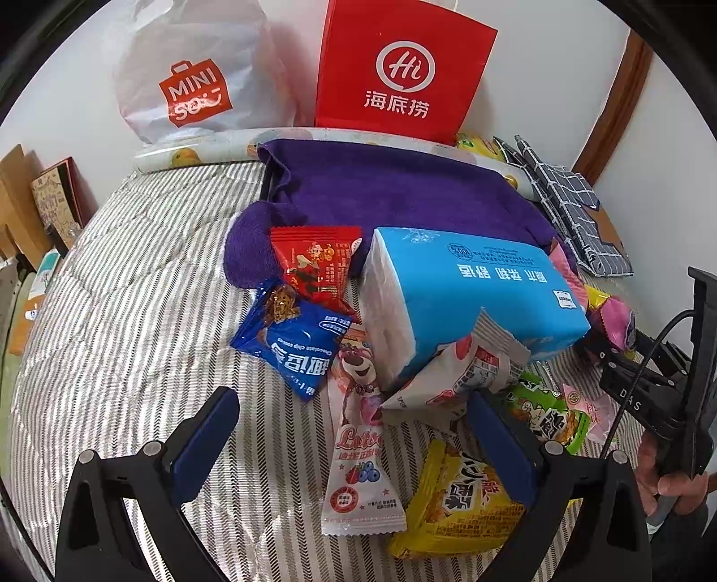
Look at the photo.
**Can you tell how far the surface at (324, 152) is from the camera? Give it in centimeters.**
29.2 centimeters.

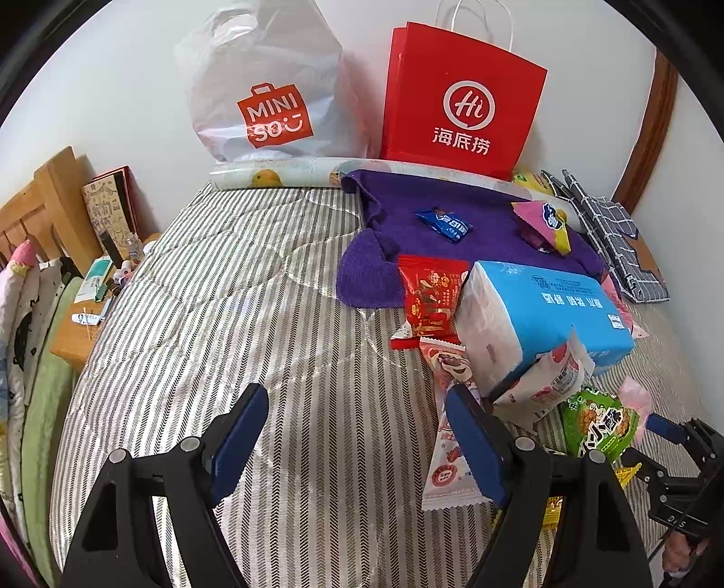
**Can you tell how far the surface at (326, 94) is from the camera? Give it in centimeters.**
27.4 centimeters.

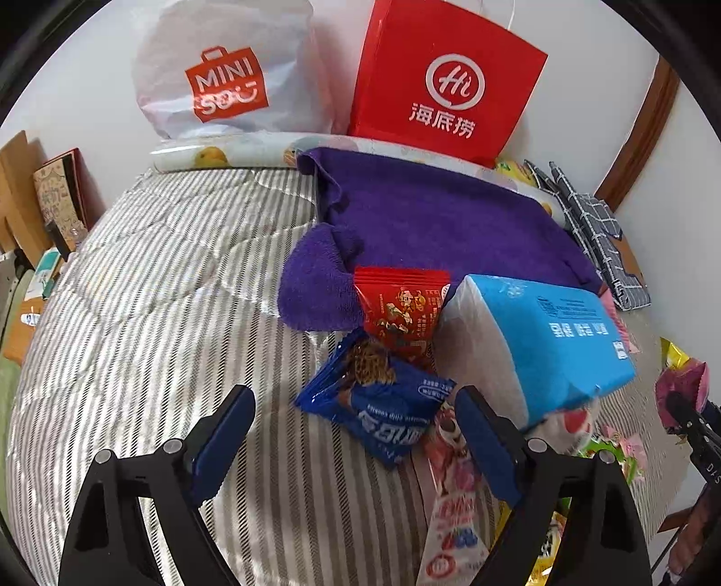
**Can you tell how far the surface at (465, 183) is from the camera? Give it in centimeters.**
30.6 centimeters.

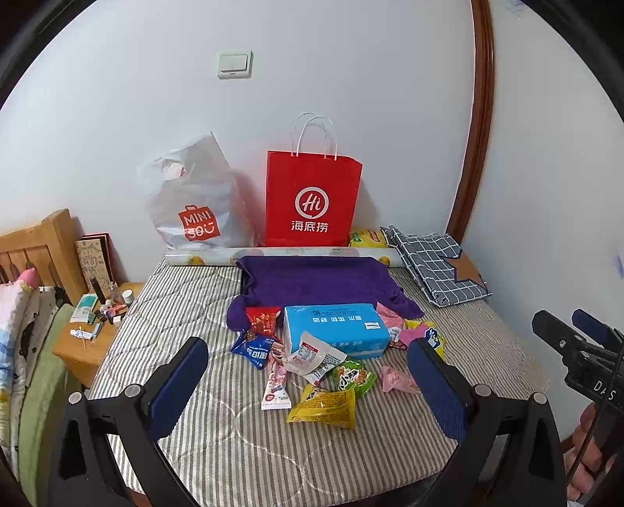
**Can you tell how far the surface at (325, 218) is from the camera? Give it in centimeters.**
61.1 centimeters.

